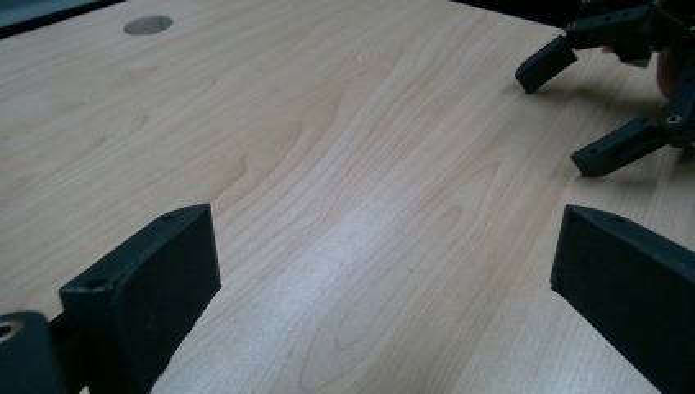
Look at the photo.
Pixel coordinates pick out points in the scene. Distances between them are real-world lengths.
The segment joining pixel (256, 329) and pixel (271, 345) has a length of 0.01 meters.
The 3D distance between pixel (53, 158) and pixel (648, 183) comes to 0.38 meters.
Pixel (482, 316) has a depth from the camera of 0.16 meters.
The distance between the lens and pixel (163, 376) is 0.15 meters.
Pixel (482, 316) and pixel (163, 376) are 0.14 meters apart.
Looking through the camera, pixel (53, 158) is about 0.24 meters away.
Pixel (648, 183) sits 0.21 meters from the camera.
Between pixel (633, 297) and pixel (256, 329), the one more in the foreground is pixel (633, 297).
